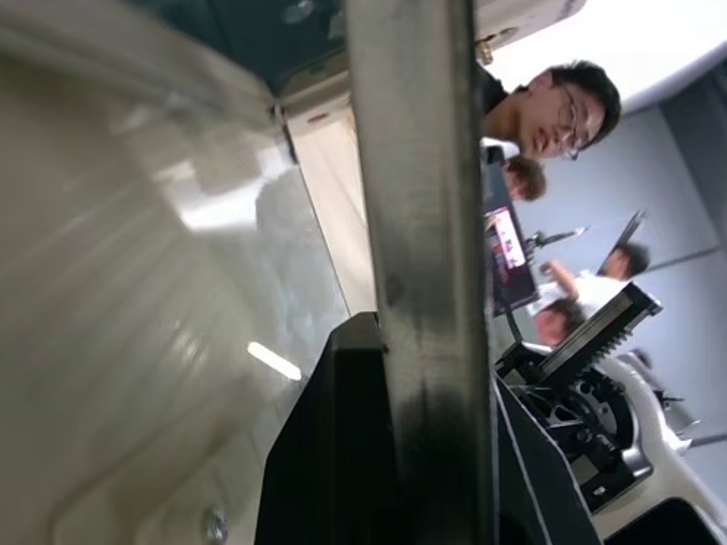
Relative to the camera, the spot at 616,523 sits at a depth of 17.1 centimeters.
Depth-wise, of the spot at 357,388 and the spot at 152,509, the nearer is the spot at 357,388.
Looking at the spot at 693,526 and the spot at 306,429, the one further back is the spot at 693,526.
Seen from the camera, of the spot at 66,532 and the spot at 287,488 the further one is the spot at 66,532.
